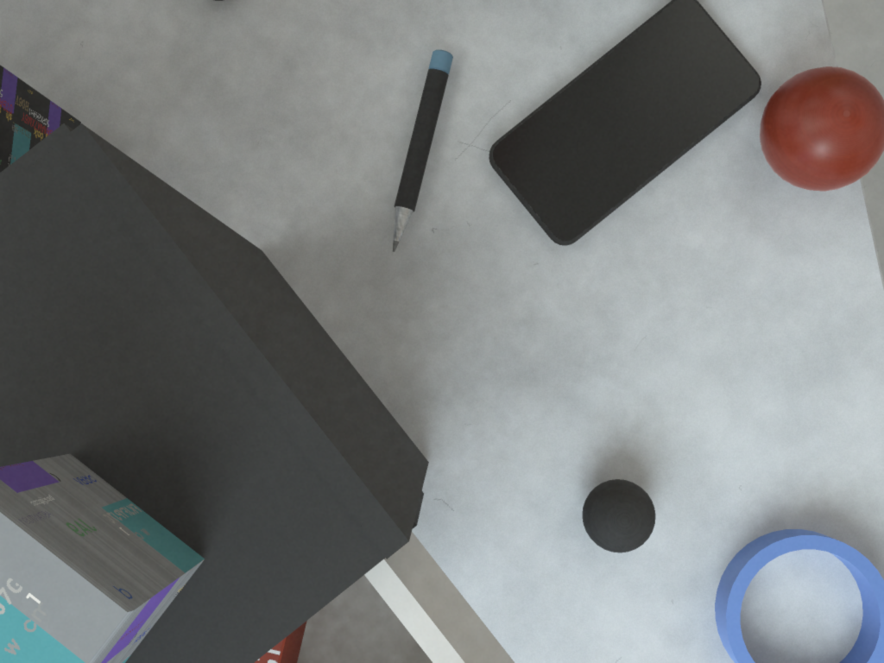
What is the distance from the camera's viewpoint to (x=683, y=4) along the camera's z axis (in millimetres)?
598

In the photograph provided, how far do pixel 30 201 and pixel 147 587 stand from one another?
12.4 cm

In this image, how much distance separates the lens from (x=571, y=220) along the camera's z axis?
592 millimetres

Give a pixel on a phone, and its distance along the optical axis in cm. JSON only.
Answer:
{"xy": [624, 120], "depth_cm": 59.5}

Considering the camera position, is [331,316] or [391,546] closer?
[391,546]

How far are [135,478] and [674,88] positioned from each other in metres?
0.411

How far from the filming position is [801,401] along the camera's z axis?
59.4cm

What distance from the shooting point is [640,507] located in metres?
0.556

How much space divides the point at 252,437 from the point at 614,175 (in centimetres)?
35.0

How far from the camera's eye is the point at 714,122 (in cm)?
59.4

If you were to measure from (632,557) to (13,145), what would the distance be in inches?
15.61

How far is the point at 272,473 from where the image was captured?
30.1 centimetres

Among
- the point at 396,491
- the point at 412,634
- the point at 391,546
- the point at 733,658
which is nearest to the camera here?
the point at 391,546

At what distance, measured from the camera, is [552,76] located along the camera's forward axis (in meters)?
0.605

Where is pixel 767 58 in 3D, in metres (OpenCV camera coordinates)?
(0.189, -0.159, 0.604)

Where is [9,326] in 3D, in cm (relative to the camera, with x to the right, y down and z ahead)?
(-12.6, -0.1, 30.3)

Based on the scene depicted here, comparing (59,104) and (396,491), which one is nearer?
(396,491)

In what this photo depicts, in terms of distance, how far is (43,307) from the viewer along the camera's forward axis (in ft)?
0.996
